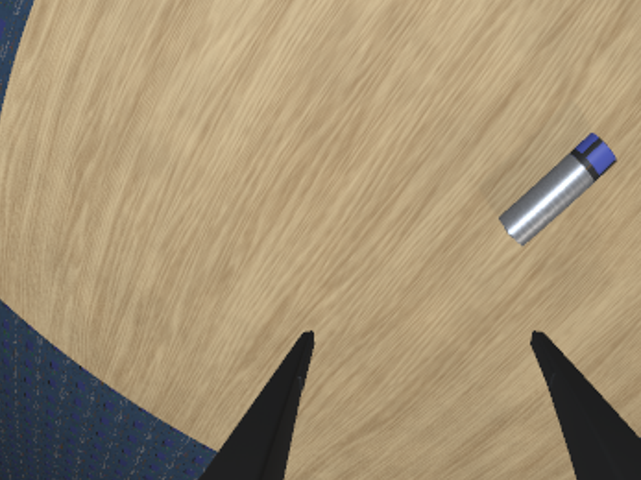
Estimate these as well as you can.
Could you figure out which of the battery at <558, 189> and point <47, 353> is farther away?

point <47, 353>

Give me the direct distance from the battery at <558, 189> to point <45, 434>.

273.0cm

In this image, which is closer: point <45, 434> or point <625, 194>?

point <625, 194>

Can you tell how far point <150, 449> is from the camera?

172.9cm

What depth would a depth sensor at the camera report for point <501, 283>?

23.9cm

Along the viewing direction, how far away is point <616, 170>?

19.7cm

